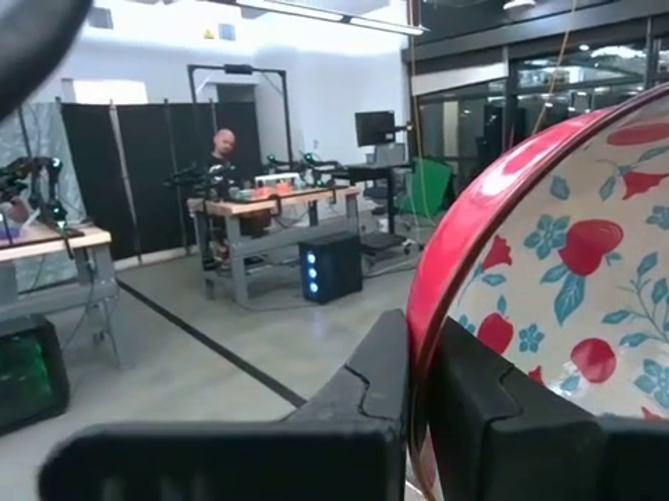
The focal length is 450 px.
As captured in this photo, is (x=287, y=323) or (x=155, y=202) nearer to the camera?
(x=287, y=323)

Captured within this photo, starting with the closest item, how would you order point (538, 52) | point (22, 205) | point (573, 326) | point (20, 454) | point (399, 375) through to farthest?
point (399, 375), point (573, 326), point (20, 454), point (22, 205), point (538, 52)

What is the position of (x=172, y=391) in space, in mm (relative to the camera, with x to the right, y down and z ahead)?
(-857, 755, 2477)

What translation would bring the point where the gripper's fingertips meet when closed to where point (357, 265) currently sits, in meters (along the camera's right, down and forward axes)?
(0.174, 0.098, 3.523)

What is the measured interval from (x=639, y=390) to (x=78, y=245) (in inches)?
106.83

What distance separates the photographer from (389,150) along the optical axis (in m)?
4.101

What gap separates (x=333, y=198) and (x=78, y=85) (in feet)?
9.019

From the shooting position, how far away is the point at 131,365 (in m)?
2.832

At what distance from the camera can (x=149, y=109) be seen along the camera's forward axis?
476.1 centimetres

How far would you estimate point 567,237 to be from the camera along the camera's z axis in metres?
0.129

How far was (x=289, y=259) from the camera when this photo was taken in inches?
160.71

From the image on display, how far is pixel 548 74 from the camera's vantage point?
3.956 m

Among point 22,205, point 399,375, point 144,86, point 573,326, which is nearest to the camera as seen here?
point 399,375

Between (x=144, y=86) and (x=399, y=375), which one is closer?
(x=399, y=375)

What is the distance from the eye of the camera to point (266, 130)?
4.647 metres

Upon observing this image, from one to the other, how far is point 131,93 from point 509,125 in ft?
12.312

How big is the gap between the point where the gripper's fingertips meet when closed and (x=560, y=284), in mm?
56

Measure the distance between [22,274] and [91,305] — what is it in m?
0.412

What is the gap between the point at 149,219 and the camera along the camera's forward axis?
194.40 inches

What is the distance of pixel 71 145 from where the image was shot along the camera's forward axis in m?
4.519

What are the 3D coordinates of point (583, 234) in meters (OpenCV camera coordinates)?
(0.075, -0.005, 0.129)

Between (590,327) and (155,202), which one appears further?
(155,202)

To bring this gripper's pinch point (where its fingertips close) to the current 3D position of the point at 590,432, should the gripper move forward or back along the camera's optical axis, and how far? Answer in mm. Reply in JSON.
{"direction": "back", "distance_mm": 73}

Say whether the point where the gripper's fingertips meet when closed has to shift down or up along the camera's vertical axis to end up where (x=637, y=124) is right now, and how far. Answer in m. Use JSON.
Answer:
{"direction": "up", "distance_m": 0.052}

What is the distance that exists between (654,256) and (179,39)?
5.200m

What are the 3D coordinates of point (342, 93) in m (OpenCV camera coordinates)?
(0.095, -1.695, 4.904)

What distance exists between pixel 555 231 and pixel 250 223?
3576mm
